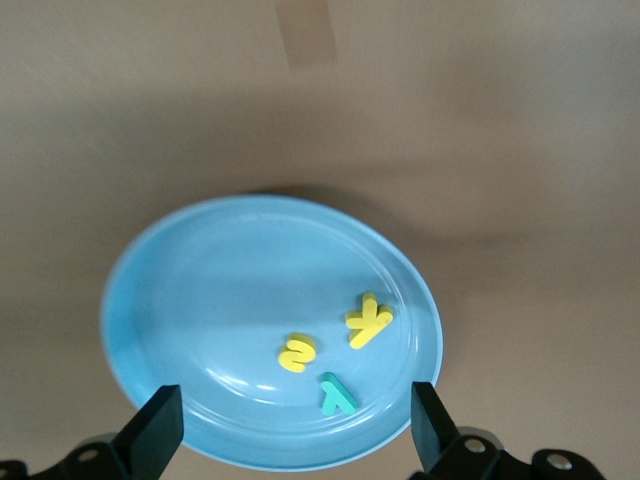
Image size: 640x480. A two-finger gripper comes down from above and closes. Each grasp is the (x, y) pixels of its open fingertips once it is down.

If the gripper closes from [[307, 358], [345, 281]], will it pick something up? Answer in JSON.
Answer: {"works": false, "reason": "finger_hits_object"}

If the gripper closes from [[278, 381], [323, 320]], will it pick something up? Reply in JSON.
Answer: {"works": true}

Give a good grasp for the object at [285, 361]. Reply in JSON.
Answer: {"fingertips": [[291, 377], [306, 323]]}

